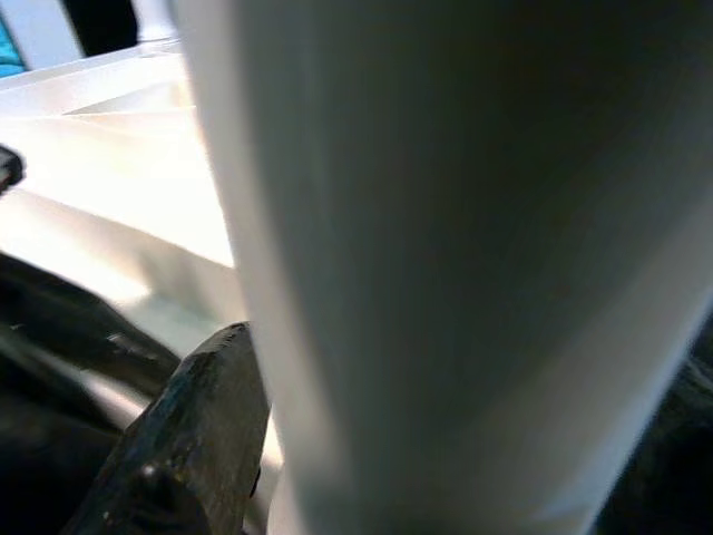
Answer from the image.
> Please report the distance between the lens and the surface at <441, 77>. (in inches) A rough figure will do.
About 2 in
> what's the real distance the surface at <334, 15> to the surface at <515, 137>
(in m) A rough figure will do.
About 0.03 m
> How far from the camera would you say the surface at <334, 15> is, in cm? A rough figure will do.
About 6 cm
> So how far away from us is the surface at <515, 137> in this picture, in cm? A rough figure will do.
About 6 cm
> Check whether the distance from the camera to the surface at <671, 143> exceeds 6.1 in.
No
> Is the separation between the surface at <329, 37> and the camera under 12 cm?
Yes
